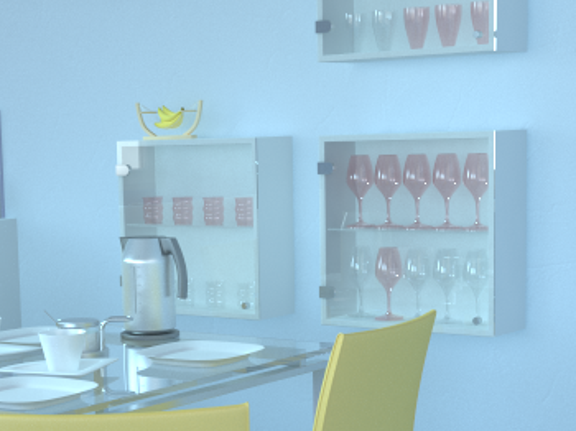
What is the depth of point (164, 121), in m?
3.788
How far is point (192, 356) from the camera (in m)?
2.902
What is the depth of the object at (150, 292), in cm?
325.5
